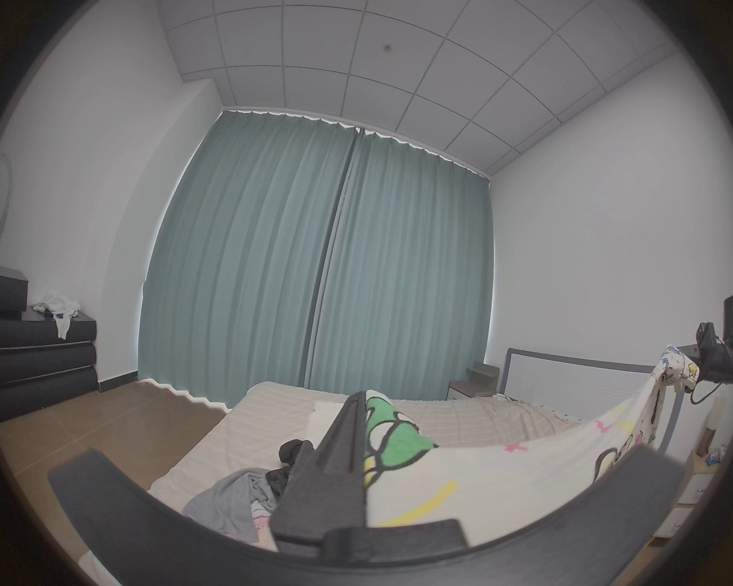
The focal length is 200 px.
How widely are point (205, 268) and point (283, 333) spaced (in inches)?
33.83

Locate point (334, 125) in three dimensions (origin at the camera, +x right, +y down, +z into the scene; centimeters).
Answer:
(-33.4, -178.3, 170.0)

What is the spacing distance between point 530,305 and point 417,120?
207.4 cm

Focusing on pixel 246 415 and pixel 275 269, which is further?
pixel 275 269

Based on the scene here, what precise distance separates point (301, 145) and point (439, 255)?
5.696 feet

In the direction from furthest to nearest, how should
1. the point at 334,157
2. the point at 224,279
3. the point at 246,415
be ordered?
the point at 334,157 > the point at 224,279 > the point at 246,415

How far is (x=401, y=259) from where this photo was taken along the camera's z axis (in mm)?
1713

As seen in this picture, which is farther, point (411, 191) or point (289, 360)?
point (411, 191)

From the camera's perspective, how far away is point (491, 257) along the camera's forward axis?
1959mm

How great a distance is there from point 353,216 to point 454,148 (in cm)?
148.2

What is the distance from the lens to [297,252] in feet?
4.970

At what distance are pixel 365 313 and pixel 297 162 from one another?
4.985 feet

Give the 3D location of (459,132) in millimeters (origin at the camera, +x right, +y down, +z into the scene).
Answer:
(974, -1670, 1573)

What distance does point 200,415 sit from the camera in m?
1.095

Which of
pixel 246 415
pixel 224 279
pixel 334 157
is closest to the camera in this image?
pixel 246 415

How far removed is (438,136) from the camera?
1.699 metres

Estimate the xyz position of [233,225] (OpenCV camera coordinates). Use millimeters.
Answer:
(-1108, -568, 1419)

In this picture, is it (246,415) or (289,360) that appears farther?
(289,360)

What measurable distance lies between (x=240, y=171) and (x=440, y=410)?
254.2 cm

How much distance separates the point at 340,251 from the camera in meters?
1.591

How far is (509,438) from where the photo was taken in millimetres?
761

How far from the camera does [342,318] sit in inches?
61.19

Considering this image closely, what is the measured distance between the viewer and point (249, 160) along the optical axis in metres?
1.474
